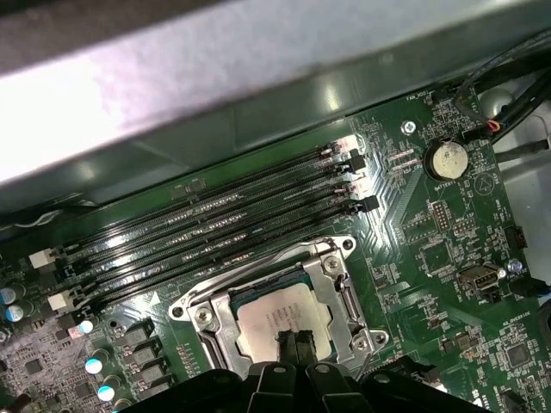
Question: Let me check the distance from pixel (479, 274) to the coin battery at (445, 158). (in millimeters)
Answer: approx. 64 mm

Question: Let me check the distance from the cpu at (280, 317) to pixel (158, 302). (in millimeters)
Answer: approx. 62 mm

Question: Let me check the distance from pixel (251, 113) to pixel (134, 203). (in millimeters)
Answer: approx. 99 mm

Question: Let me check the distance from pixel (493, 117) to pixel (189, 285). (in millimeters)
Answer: approx. 197 mm

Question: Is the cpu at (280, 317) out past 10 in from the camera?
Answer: no

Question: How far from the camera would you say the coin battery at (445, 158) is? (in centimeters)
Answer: approx. 17.8 cm

